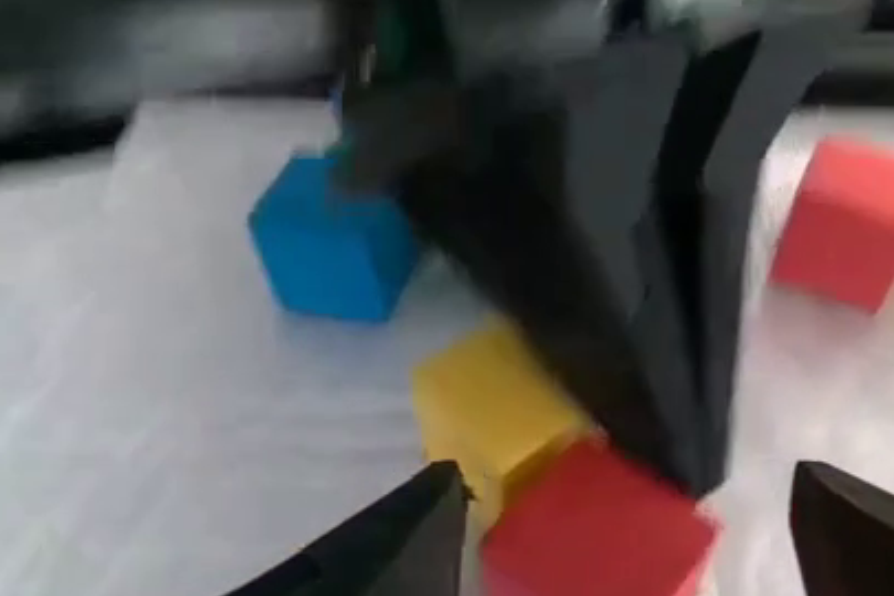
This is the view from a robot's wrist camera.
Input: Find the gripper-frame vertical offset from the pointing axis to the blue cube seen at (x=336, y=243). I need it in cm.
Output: Up 2.7 cm.
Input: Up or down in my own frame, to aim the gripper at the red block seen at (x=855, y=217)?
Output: Up.
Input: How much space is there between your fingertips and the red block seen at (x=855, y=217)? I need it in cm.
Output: 10.9 cm.
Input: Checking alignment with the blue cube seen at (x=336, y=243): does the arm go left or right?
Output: Left.
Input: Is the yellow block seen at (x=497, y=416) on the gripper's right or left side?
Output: Left.
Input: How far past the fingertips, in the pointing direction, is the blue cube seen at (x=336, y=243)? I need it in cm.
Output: 6.7 cm.
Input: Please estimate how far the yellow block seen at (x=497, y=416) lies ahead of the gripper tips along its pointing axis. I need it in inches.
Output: 0.6 in.
